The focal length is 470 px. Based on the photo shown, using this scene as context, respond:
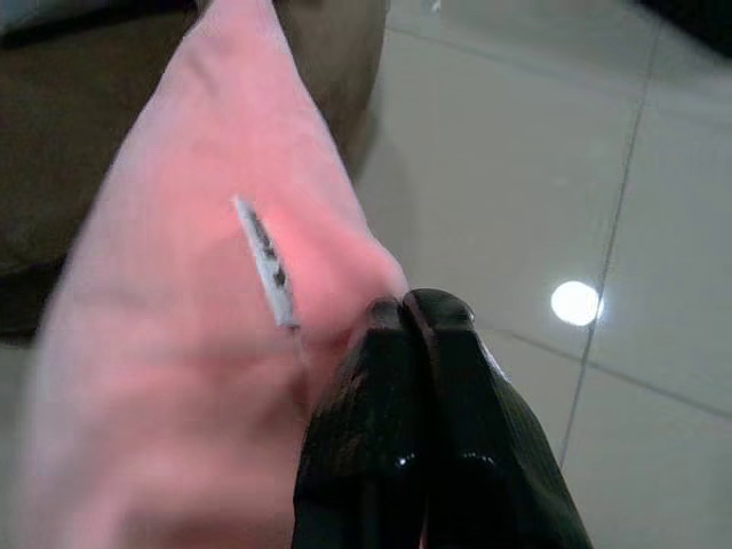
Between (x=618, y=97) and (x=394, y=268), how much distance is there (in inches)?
39.99

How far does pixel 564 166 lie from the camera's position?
34.19 inches

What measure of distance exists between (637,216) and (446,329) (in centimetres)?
90.2

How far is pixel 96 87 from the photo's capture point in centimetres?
40.7

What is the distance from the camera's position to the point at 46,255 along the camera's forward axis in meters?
0.408

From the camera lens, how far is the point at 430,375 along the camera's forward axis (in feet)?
0.219

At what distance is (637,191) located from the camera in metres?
0.851

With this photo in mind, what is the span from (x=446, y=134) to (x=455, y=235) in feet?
0.683

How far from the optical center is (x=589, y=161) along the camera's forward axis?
34.32 inches

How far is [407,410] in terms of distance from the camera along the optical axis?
6.1cm

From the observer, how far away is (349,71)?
530 millimetres

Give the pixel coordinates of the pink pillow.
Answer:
[205, 299]

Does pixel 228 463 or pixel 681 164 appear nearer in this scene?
pixel 228 463

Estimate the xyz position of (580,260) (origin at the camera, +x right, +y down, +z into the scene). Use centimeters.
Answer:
(36.9, -2.5, 80.8)

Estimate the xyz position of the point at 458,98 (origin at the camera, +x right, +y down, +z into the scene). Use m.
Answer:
(0.178, -0.347, 0.918)

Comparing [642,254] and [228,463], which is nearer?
[228,463]

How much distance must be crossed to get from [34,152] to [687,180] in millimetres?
992

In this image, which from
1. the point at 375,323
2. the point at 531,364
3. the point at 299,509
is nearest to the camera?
the point at 299,509
